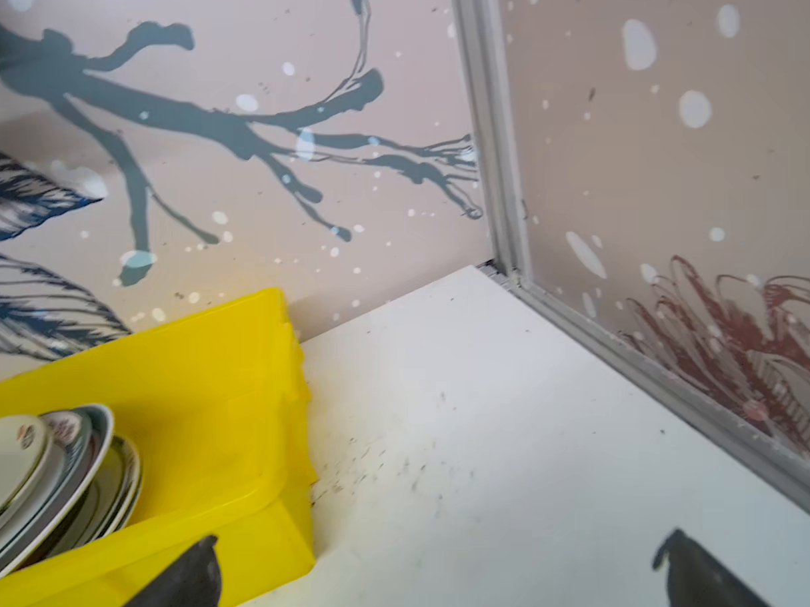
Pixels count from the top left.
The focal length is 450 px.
What's the forward offset of the yellow bin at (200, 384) from the fingertips along the tool axis (inches)? Roughly is fine. Reply in plain English. Estimated 12 inches.
Which way should I jog the tool to line it up with the yellow bin, left or right? Reply in plain English. It's left for the yellow bin.
